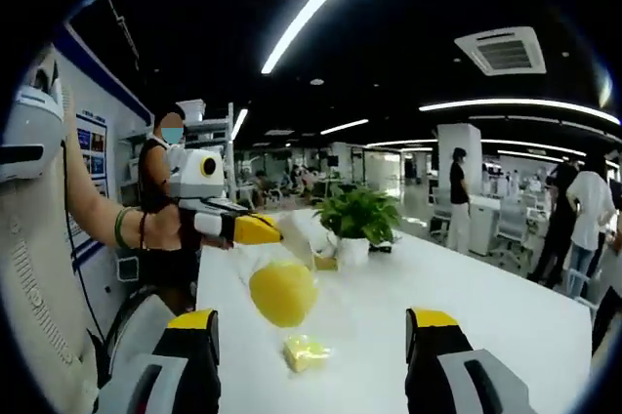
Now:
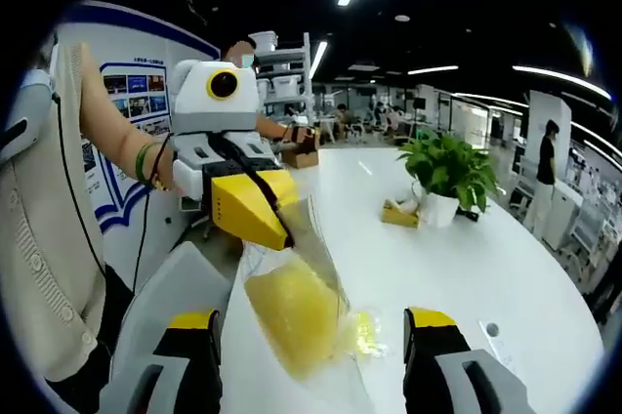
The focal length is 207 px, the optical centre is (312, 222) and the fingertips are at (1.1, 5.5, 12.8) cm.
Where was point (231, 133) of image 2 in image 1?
[212, 198]
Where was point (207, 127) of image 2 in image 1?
[200, 194]
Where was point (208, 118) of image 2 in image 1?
[201, 188]
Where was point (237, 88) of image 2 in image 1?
[215, 169]
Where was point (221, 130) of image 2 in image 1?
[207, 196]
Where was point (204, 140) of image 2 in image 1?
[201, 202]
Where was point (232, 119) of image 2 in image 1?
[213, 189]
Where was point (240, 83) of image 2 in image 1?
[217, 165]
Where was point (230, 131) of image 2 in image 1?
[211, 197]
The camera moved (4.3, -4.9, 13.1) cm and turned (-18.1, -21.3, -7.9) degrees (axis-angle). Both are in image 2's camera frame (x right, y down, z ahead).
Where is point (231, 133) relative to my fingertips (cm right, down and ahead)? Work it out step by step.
Match in image 1: (212, 198)
Lens distortion: noticeable, but triangulation still works here
Corrected for the turn = (212, 198) rotated by (18.1, 21.3, 7.9) degrees = (300, 124)
Parallax in x = 300 - 231 = 69 px
Pixels from centre = 300 - 312 = -12 px
Depth = (focal length · move right - pixels from centre · move ahead) / parallax = (207 · 4.3 - (-12) · 13.1) / 69 = (890.1 - (-157.2)) / 69 = 1047.3 / 69 = 15.2 cm
Right of the camera ≈ -6.7 cm
Down from the camera ≈ -7.4 cm
Offset = (right, down, depth) - fingertips = (-6.7, -7.4, 15.2) - (1.1, 5.5, 12.8) = (-7.8, -12.9, 2.4) cm
Is that point where the fingertips would close? no
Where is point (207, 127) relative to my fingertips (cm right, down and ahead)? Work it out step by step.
Match in image 1: (200, 194)
Lens distortion: noticeable, but triangulation still works here
Corrected for the turn = (200, 194) rotated by (18.1, 21.3, 7.9) degrees = (289, 119)
Parallax in x = 289 - 207 = 82 px
Pixels from centre = 289 - 312 = -23 px
Depth = (focal length · move right - pixels from centre · move ahead) / parallax = (207 · 4.3 - (-23) · 13.1) / 82 = (890.1 - (-301.3)) / 82 = 1191.4 / 82 = 14.5 cm
Right of the camera ≈ -8.8 cm
Down from the camera ≈ -8.0 cm
Offset = (right, down, depth) - fingertips = (-8.8, -8.0, 14.5) - (1.1, 5.5, 12.8) = (-9.9, -13.5, 1.7) cm
Is that point where the fingertips would close? no
